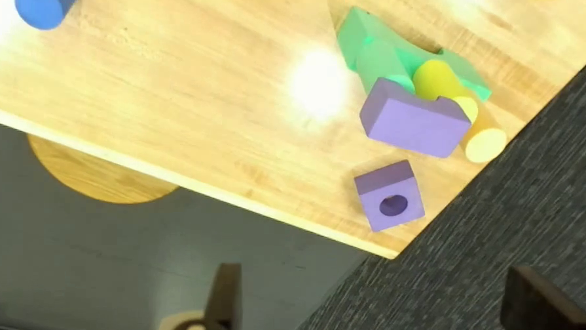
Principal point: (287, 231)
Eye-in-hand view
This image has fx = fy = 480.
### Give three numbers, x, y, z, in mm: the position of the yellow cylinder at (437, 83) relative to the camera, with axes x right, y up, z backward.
137, 130, -432

